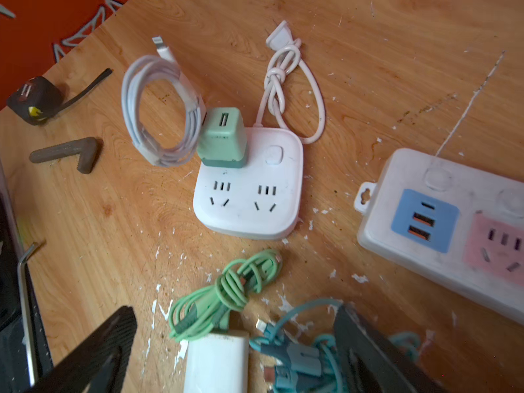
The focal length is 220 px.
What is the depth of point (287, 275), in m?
0.194
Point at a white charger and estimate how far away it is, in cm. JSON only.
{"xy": [216, 361], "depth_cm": 16.2}
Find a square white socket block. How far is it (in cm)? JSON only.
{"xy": [247, 210], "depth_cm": 19.1}
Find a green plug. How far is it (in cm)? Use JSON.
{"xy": [223, 136], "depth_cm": 16.6}
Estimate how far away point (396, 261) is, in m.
0.168
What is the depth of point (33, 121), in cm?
35.0
